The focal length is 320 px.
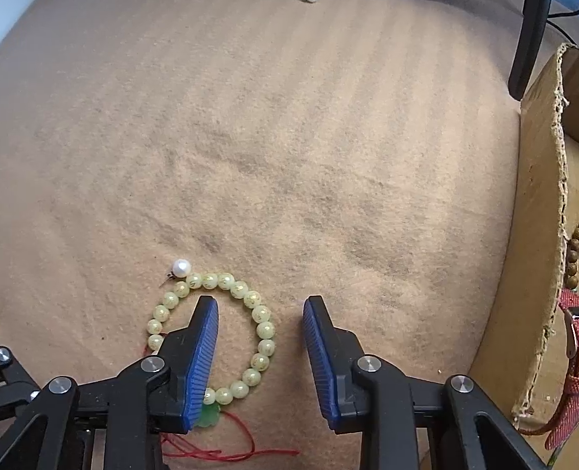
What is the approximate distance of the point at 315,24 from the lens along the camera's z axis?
180 millimetres

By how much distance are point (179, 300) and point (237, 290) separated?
0.096ft

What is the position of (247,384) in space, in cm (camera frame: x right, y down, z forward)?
(-1.7, 6.4, 12.2)

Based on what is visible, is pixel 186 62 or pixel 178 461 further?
pixel 186 62

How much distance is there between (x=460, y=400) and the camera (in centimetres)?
6.1

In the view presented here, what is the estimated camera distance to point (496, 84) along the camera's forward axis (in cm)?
15.8

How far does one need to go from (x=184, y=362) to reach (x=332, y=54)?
18.3 centimetres

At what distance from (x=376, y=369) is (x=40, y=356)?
0.18m

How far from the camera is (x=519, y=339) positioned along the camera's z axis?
0.258 ft

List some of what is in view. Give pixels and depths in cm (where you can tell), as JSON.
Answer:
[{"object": "cardboard box", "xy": [543, 202]}, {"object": "pearl earring", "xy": [181, 268], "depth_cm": 13.7}]

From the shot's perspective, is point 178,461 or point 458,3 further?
point 458,3

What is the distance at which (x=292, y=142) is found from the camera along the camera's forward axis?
155mm

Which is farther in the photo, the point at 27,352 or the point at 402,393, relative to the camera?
the point at 27,352

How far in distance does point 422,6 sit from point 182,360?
0.898 feet

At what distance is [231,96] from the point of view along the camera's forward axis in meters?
0.17

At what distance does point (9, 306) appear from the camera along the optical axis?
14.4 cm

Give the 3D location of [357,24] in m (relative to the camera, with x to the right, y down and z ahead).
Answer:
(0.050, -0.144, 0.178)

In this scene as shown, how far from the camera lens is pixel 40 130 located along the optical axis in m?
0.18
